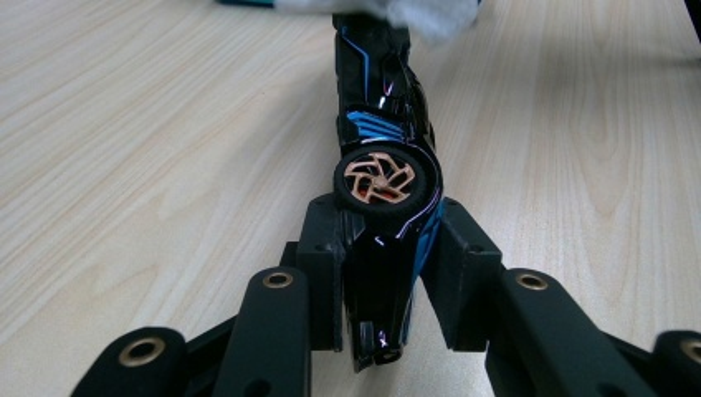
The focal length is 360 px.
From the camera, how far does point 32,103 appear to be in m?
0.201

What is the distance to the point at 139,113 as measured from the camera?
0.198m

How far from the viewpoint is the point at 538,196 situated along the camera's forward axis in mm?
167

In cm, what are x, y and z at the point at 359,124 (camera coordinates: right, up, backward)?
(0.2, 1.7, -8.2)

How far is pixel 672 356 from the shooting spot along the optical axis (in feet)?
0.174

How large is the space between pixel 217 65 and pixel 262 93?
0.044 m

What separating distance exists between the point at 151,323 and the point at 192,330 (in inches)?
0.63

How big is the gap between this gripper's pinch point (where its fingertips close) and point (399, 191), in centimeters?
4.5

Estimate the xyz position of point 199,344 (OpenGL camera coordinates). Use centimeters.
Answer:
(-2.6, -2.5, -6.2)

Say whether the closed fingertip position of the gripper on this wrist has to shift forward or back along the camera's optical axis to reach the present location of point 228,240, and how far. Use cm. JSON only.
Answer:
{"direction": "forward", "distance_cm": 3.6}

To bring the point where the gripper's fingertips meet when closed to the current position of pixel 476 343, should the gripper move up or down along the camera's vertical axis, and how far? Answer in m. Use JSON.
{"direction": "down", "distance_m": 0.023}

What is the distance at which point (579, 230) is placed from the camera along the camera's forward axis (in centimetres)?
15.6

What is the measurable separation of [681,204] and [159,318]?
0.753ft

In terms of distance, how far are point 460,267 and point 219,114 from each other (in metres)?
0.169

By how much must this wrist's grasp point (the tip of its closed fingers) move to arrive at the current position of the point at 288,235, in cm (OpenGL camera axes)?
(-3.6, -0.8, -3.8)

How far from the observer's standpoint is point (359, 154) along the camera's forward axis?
0.075 metres

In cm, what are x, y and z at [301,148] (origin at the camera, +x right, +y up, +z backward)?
(-2.5, 2.6, -18.4)

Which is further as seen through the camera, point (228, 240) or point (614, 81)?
point (614, 81)

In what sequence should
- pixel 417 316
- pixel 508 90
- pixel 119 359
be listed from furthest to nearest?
pixel 508 90 > pixel 417 316 > pixel 119 359

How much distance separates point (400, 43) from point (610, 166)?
14.1 cm

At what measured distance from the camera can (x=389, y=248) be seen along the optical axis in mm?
69

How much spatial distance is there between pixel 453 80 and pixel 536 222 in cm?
10.8

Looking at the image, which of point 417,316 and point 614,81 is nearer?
point 417,316

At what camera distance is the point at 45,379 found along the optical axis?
4.58 inches

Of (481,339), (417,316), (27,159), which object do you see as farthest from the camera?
(27,159)

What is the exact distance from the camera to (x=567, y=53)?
245 millimetres

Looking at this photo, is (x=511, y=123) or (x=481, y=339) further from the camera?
(x=511, y=123)
